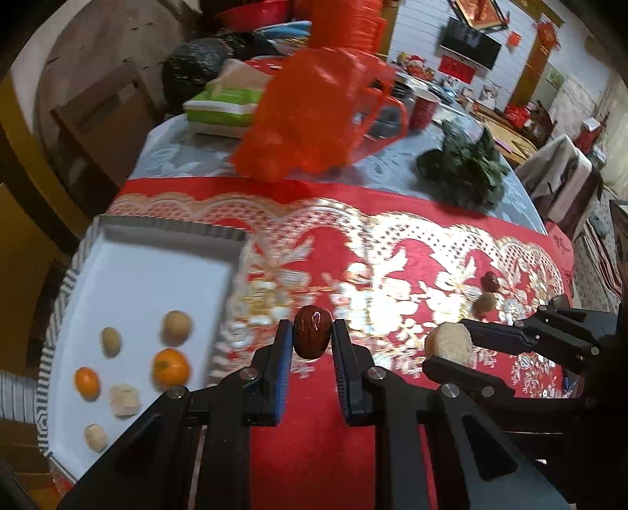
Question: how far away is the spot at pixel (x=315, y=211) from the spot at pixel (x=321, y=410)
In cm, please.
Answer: 21.1 cm.

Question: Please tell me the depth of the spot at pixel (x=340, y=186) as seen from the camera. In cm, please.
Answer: 30.4 cm.

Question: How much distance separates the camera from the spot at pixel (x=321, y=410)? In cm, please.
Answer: 17.6 cm.

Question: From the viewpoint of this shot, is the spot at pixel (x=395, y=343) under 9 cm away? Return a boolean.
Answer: False

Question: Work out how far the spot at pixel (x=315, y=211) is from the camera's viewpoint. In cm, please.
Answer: 27.8 cm.

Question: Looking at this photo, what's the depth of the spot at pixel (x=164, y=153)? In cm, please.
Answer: 33.5 cm.

